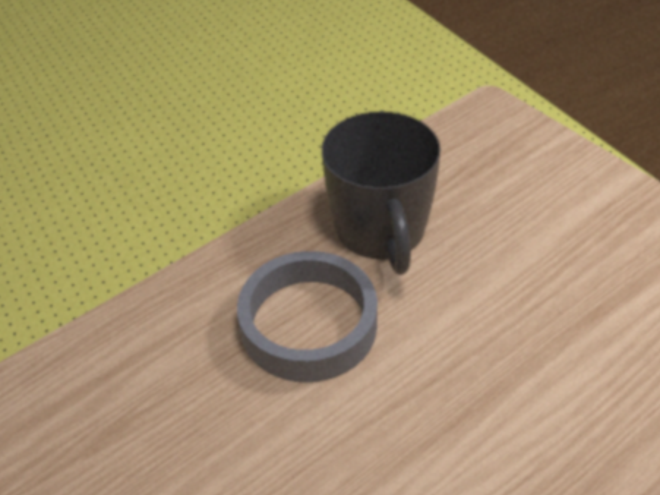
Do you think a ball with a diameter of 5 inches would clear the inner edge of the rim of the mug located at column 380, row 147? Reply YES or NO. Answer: NO
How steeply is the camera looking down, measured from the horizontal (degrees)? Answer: 47
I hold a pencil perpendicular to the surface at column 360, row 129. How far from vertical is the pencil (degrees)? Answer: 87
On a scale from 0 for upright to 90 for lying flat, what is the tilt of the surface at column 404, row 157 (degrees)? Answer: 6
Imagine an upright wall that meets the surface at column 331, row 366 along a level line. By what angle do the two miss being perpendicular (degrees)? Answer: 90
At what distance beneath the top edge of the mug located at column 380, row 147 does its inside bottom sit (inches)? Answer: 3
